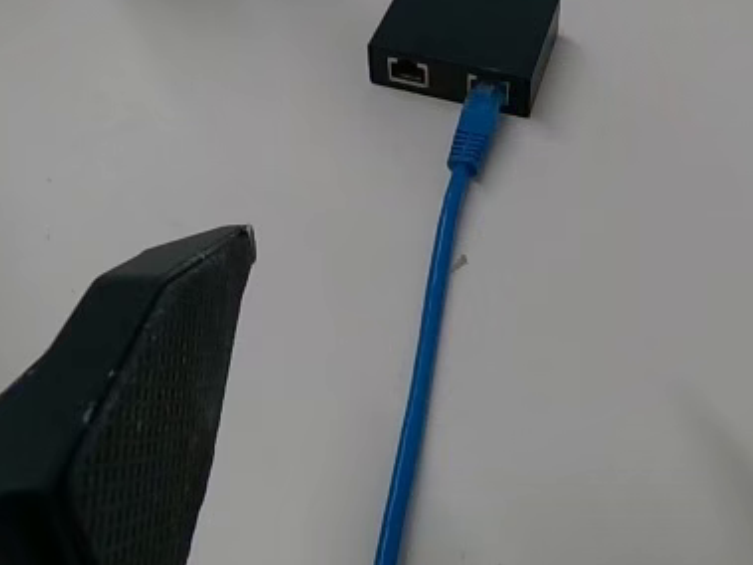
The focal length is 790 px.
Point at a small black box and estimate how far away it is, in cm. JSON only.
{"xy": [455, 28], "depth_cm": 25.6}
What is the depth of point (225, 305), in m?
0.09
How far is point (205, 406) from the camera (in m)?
0.08
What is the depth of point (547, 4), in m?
0.26
